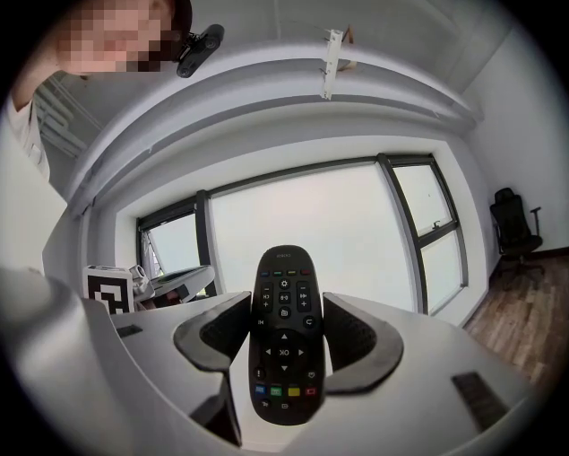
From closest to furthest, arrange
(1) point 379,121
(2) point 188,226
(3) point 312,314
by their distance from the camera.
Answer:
1. (3) point 312,314
2. (1) point 379,121
3. (2) point 188,226

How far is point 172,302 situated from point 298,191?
42.16 inches

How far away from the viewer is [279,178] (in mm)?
1089

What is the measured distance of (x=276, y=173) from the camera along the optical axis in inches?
42.14

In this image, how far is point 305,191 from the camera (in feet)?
3.584

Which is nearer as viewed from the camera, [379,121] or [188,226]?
[379,121]

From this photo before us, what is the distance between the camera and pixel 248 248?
102.9 centimetres

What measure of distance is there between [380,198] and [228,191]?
4.401 feet

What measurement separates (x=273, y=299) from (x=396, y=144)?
1.499 meters

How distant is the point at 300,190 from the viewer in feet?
3.596

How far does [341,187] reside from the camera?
3.562 ft

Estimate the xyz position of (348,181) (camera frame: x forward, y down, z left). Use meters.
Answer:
(1.092, -0.409, -0.560)

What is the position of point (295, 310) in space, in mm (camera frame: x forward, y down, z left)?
(95, 63, -8)

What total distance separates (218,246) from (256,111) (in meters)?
1.031

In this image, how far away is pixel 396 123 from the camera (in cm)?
80.5

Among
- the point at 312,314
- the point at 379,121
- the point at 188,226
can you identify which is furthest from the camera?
the point at 188,226

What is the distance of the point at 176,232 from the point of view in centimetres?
113.5

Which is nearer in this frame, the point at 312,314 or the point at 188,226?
the point at 312,314

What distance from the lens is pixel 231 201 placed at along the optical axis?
1108mm

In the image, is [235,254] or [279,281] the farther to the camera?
[235,254]

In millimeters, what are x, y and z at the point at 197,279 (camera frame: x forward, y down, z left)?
(187, 82, 139)

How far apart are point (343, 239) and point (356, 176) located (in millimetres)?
596

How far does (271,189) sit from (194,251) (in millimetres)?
908
